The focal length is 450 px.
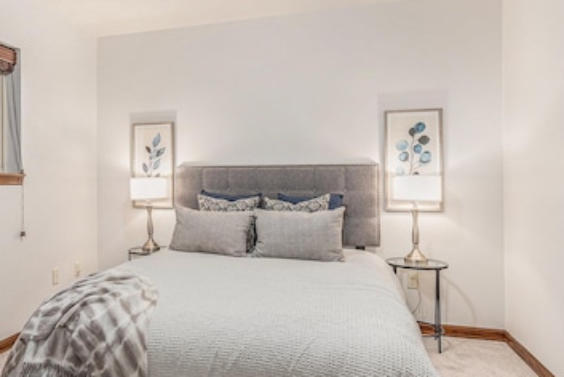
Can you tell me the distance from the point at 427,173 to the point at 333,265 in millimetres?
1245

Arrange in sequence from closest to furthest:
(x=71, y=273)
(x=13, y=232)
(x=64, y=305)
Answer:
(x=64, y=305)
(x=13, y=232)
(x=71, y=273)

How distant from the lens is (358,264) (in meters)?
2.90

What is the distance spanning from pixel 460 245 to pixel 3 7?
3672 mm

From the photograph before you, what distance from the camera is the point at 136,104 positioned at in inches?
155

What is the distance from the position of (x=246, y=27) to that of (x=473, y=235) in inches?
93.4

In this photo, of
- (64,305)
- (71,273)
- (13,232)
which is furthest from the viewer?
(71,273)

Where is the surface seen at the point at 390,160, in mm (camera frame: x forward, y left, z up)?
(3643, -781, 206)

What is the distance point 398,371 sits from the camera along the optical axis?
1.54 meters

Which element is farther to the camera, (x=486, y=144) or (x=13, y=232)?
(x=486, y=144)

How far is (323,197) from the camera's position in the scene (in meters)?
3.43

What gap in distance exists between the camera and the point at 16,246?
292 centimetres

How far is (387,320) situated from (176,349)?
0.81 metres

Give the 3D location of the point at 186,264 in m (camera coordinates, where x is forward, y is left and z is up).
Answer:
(2.66, 0.59, -0.46)

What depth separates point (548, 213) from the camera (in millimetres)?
2876

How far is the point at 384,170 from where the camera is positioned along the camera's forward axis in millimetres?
3670

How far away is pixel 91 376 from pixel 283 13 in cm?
308

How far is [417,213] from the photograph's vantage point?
11.7 feet

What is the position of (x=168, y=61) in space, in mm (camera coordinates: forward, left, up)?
(3890, 1011, 1117)

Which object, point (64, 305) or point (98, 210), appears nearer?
point (64, 305)

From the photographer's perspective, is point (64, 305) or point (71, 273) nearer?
point (64, 305)

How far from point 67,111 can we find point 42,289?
1480mm

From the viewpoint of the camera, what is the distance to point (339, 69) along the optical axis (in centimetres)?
370
